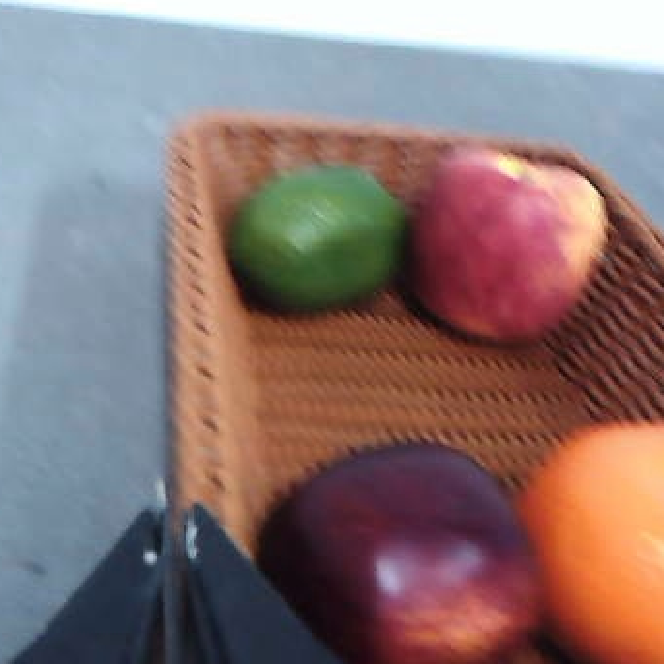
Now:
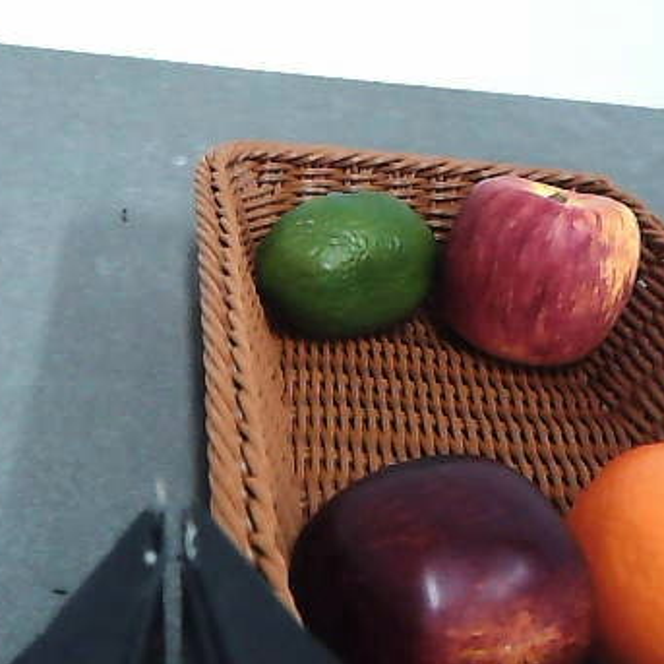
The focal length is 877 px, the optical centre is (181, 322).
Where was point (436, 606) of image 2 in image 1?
[391, 592]
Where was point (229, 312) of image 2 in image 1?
[199, 296]
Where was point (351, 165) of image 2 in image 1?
[323, 136]
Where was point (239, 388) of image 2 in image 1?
[206, 374]
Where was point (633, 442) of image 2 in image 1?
[592, 417]
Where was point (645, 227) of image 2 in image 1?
[609, 202]
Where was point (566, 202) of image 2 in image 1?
[530, 180]
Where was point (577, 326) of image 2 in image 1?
[539, 302]
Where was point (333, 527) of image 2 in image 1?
[296, 512]
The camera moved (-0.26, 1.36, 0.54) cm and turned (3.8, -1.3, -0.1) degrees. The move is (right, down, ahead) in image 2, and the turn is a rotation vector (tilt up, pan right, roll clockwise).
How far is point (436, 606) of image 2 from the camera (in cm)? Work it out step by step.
Same point in image 1: (391, 592)
Lens distortion: small
Without the rotation = (391, 592) rotated by (-3.8, 1.3, 0.1) degrees = (417, 659)
Shift in y = 659 - 606 = 53 px
Pixels from centre = 659 - 322 = 337 px
Depth = (focal length * move down - pixels from centre * move ahead) / shift = (877 * 1.36 - 337 * 0.54) / 53 = (1192.72 - 181.98) / 53 = 1010.74 / 53 = 19.1 cm
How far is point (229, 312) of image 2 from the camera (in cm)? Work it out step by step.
Same point in image 1: (199, 296)
Lens distortion: small
Without the rotation = (199, 296) rotated by (-3.8, 1.3, 0.1) degrees = (219, 354)
Shift in y = 354 - 312 = 42 px
Pixels from centre = 354 - 322 = 32 px
Depth = (focal length * move down - pixels from centre * move ahead) / shift = (877 * 1.36 - 32 * 0.54) / 42 = (1192.72 - 17.28) / 42 = 1175.44 / 42 = 28.0 cm
